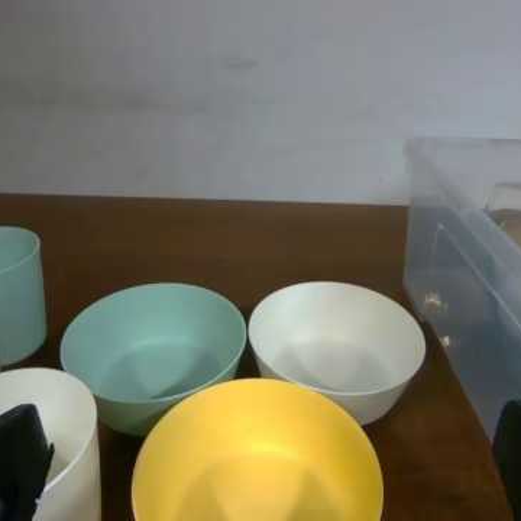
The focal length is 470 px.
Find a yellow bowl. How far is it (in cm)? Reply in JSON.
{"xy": [256, 455], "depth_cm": 28.3}
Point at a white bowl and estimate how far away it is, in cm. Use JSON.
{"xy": [337, 340], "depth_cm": 37.9}
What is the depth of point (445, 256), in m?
0.352
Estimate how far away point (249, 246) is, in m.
0.522
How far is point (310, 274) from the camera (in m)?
0.476
